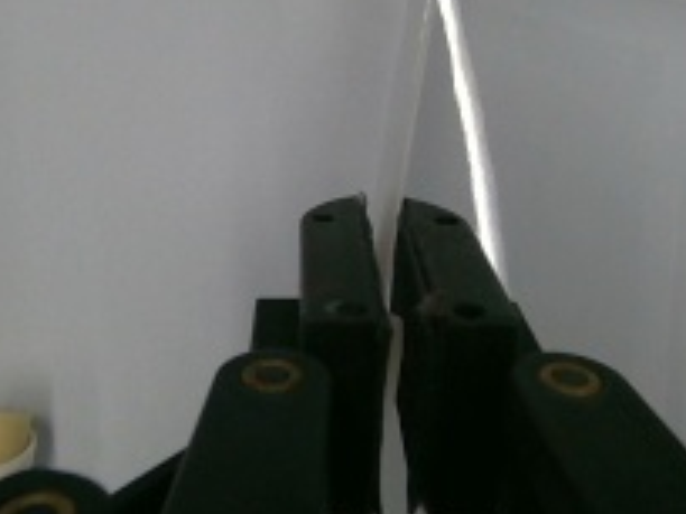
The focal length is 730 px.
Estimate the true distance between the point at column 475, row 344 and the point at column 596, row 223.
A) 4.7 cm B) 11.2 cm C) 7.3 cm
C
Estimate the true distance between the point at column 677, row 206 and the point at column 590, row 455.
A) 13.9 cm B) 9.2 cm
B
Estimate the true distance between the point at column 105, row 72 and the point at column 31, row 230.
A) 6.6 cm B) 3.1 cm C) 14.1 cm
B
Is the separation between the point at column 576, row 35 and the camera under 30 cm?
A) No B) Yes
B
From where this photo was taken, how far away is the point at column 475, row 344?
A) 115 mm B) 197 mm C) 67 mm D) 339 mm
C
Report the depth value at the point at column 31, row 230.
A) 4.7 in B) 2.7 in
A
